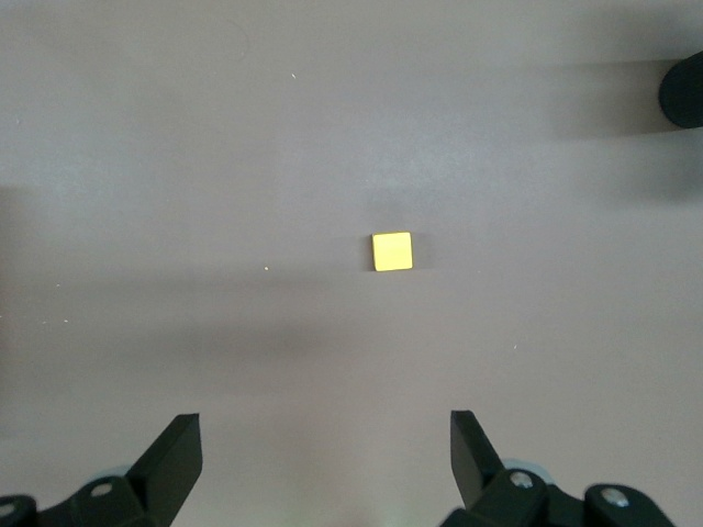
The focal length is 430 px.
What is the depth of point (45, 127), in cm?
59.7
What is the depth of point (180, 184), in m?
0.609
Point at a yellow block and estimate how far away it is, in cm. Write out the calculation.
Pixel: (391, 246)
Edges: (374, 252), (411, 249)
Apparent size = √((411 - 374)² + (252 - 249)²) = 37 px
Physical size ≈ 5.1 cm
Depth = focal length · physical size / apparent size = 430 · 5.1 / 37 = 59.3 cm
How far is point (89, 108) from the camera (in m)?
0.593
